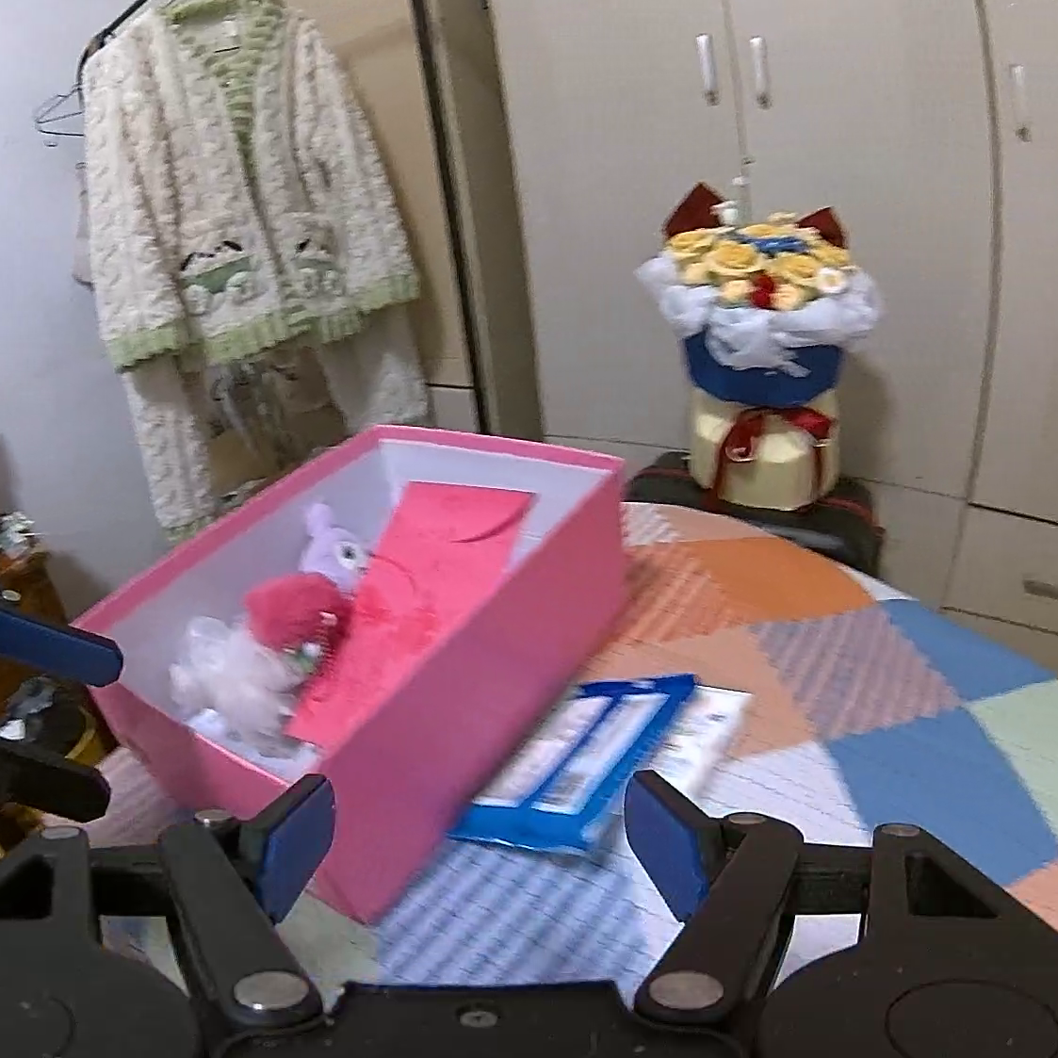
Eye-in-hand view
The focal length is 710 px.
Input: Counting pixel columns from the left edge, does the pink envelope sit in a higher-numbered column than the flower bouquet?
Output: no
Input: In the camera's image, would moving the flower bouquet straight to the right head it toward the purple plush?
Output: no
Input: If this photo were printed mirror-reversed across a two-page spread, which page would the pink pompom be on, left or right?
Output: right
